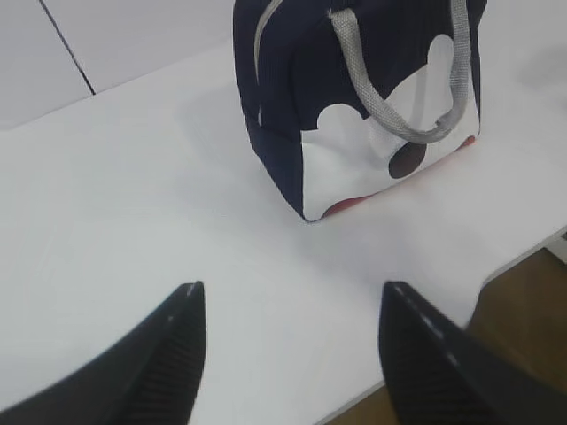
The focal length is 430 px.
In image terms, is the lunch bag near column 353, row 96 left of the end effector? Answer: Nope
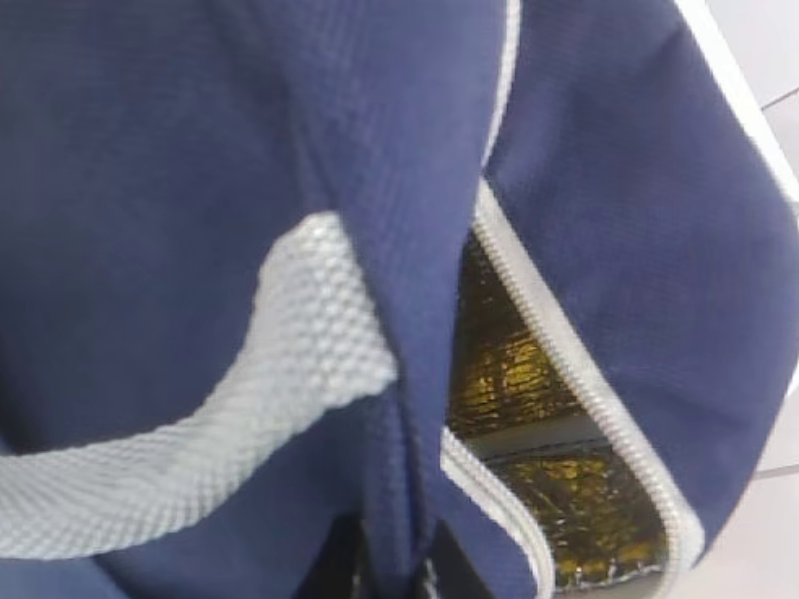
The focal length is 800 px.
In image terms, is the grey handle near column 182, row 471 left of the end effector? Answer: Yep
